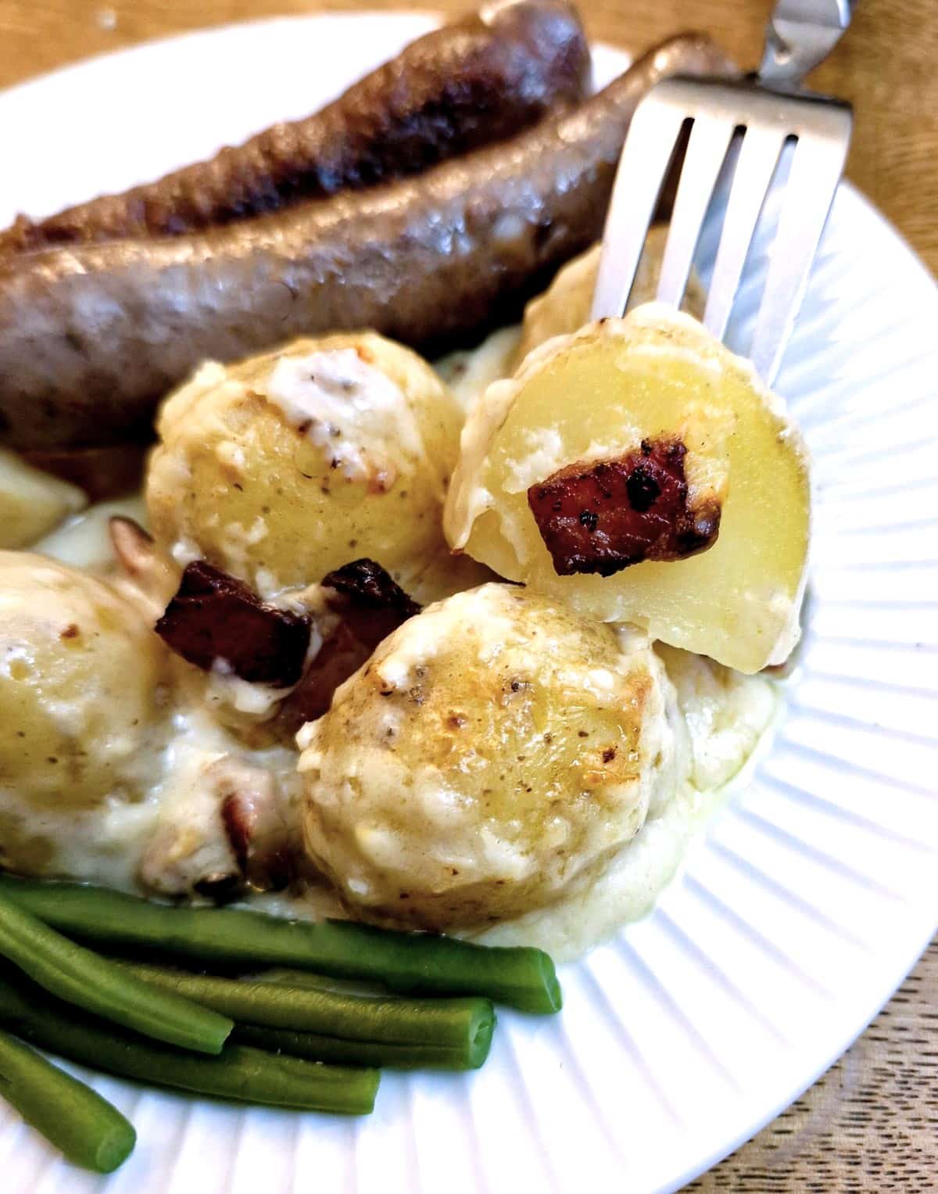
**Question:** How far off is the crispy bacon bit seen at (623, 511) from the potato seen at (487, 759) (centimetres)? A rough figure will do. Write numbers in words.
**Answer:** three centimetres

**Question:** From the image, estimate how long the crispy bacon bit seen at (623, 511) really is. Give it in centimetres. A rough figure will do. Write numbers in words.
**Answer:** two centimetres

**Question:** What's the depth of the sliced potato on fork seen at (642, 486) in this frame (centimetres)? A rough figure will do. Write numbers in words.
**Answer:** sixteen centimetres

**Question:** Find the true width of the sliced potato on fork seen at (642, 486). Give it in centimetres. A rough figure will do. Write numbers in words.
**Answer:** four centimetres

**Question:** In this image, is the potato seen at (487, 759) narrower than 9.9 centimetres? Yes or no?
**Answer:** yes

